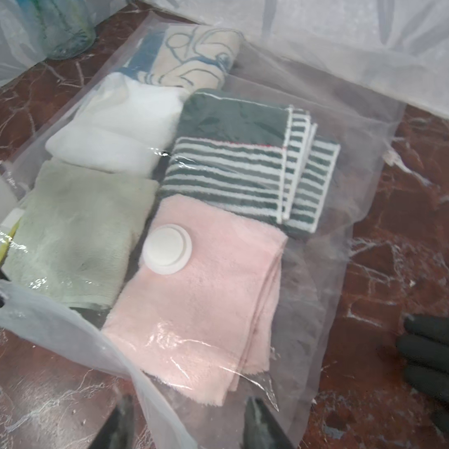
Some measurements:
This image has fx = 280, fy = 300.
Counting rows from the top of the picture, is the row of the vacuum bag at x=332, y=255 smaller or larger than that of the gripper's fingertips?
Smaller.
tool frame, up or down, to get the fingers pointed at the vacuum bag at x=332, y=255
Down.
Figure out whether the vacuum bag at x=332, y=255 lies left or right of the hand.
Right.
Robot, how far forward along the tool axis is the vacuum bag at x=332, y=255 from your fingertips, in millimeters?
About 222 millimeters.
